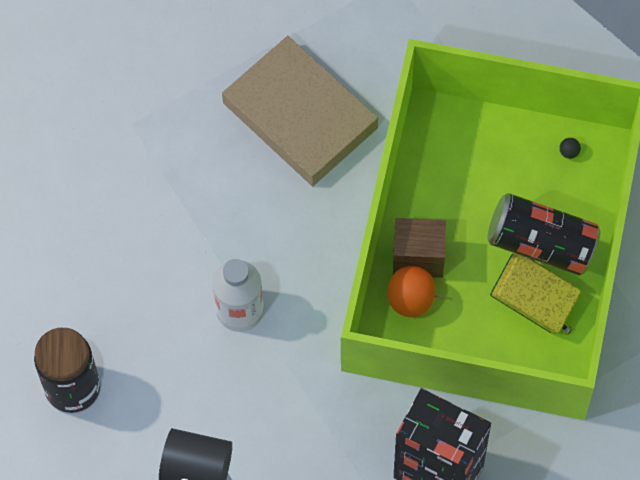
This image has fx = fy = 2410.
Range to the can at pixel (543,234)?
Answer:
9.4 ft
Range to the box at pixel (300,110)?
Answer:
9.9 ft
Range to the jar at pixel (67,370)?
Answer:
9.2 ft
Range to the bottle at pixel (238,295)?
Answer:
9.4 ft
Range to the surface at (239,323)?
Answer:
9.6 ft
